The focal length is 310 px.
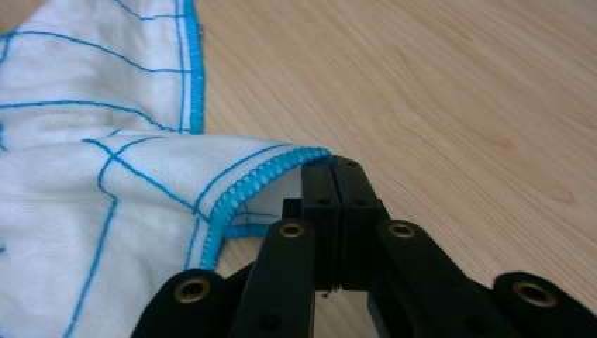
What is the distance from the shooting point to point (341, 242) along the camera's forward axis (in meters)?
0.079

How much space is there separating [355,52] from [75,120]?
0.548 feet

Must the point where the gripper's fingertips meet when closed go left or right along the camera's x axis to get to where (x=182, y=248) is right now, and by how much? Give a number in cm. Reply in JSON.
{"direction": "left", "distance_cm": 5.1}

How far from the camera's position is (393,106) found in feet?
0.615

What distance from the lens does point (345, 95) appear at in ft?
0.616

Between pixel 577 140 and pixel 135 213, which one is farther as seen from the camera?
pixel 577 140

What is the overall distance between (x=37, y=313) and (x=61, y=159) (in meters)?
0.060

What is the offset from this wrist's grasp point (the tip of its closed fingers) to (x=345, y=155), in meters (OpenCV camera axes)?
(0.017, -0.014, 0.054)

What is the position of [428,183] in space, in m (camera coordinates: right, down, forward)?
(0.070, 0.008, 0.163)

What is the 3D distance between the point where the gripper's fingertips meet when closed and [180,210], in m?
0.060

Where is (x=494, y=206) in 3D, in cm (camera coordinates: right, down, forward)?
(10.4, 2.0, 16.1)

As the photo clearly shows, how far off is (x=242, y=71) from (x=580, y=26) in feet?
0.912

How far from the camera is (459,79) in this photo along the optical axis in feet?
0.672

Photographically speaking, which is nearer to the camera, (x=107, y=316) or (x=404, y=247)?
(x=404, y=247)

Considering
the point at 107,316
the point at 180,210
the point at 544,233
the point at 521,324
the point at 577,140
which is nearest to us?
the point at 521,324

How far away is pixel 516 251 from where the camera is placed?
150 mm

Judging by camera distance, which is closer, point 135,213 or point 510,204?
point 135,213

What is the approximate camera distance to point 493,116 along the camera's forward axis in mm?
192

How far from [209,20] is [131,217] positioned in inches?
6.01

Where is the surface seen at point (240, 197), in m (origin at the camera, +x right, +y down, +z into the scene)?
(-0.018, 0.009, 0.094)

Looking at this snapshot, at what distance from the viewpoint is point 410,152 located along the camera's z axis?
0.172 meters

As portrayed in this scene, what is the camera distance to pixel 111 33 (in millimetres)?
178

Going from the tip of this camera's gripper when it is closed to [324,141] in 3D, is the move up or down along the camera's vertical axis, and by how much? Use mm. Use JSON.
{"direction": "up", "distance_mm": 22}

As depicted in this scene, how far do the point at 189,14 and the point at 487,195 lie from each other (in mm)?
212

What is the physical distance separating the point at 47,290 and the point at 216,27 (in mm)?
173

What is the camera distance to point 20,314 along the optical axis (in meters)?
0.117

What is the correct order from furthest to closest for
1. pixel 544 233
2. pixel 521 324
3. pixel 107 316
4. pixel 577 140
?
pixel 577 140 → pixel 544 233 → pixel 107 316 → pixel 521 324
